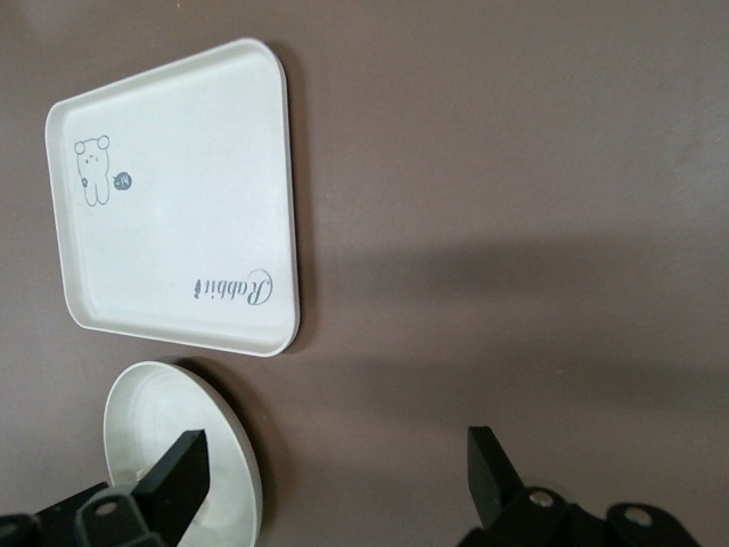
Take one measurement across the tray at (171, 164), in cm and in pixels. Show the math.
True span ≈ 22.4 cm
Opposite edges: (163, 66), (179, 342)
Apparent span = sqrt((179 - 163)^2 + (342 - 66)^2) = 276 px
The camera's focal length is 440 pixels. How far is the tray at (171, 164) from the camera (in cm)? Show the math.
Depth = focal length * true span / apparent span = 440 * 22.4 / 276 = 35.7 cm
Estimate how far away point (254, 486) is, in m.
0.34
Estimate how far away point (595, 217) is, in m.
0.21
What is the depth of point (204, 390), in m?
0.34
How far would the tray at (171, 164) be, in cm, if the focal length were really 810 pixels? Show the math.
Depth = focal length * true span / apparent span = 810 * 22.4 / 276 = 65.7 cm
